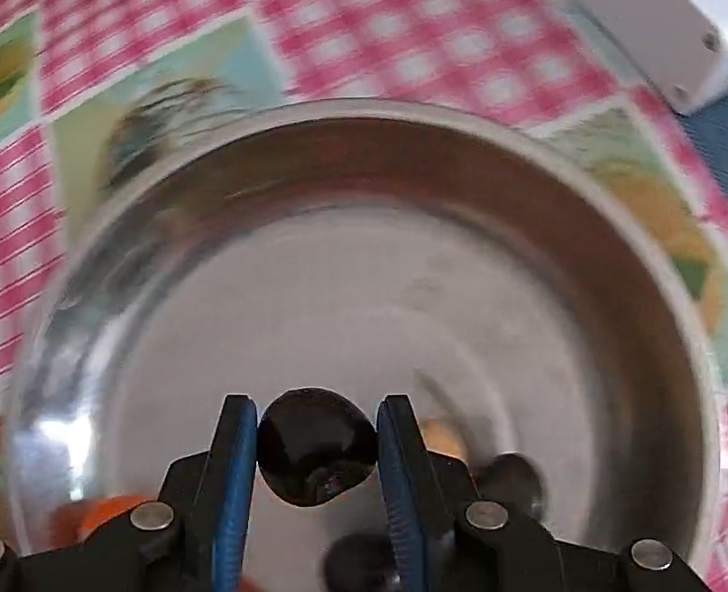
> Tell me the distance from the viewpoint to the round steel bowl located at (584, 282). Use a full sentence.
The camera sees the round steel bowl located at (584, 282) at a depth of 0.170 m.
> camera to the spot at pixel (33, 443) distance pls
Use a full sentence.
In this image, the depth of the spot at pixel (33, 443) is roughly 0.170 m.
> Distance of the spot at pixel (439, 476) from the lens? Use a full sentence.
The z-distance from the camera to the spot at pixel (439, 476) is 0.095 m.
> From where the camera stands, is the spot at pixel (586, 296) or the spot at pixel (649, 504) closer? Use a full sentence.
Of the spot at pixel (649, 504) and the spot at pixel (586, 296), the one nearer the lens is the spot at pixel (649, 504).
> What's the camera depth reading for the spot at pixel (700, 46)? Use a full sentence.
Along the camera's viewing axis, the spot at pixel (700, 46) is 0.165 m out.
